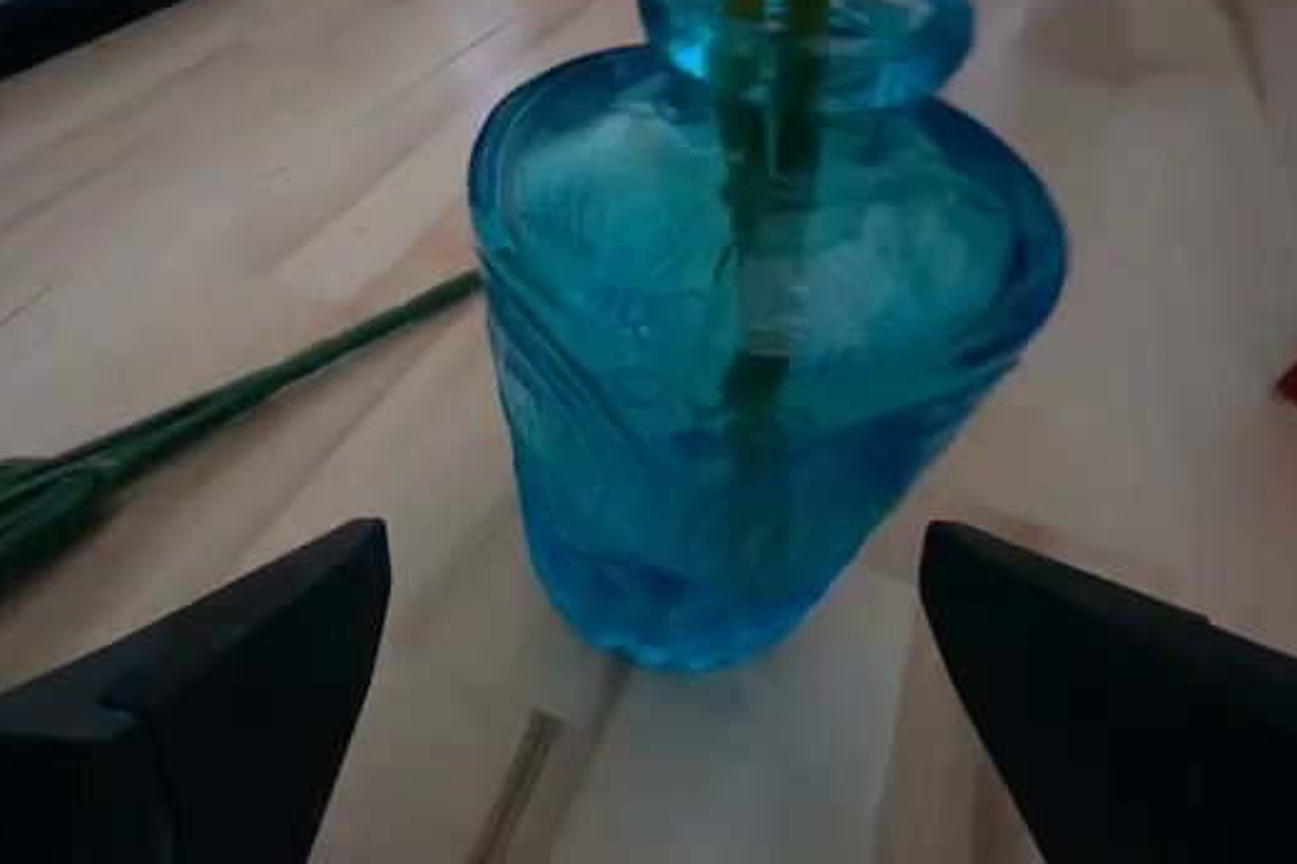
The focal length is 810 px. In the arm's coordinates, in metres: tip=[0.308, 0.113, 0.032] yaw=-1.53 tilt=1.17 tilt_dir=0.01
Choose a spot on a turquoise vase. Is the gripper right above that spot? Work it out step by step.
Turquoise vase: at (763, 342)
Where the gripper would land: (670, 562)
Offset right in the image ≈ 0.004 m
Offset up in the image ≈ -0.003 m
Image right, in the arm's axes = (cos(yaw), sin(yaw)) = (cos(-1.53), sin(-1.53)) = (0.041, -0.999)
Image up, in the arm's axes = (-sin(yaw), cos(yaw)) = (0.999, 0.041)
Move = offset right × image right + offset up × image up = 0.004 × (0.041, -0.999) + (-0.003) × (0.999, 0.041) = (-0.003, -0.004) m
New position = tip + move = (0.308, 0.113) + (-0.003, -0.004) = (0.305, 0.109) m
Length of the move = √((-0.003)² + (-0.004)²) = 0.005 m
Lined up (within 0.02 m)? 0.005 < 0.02, so yes
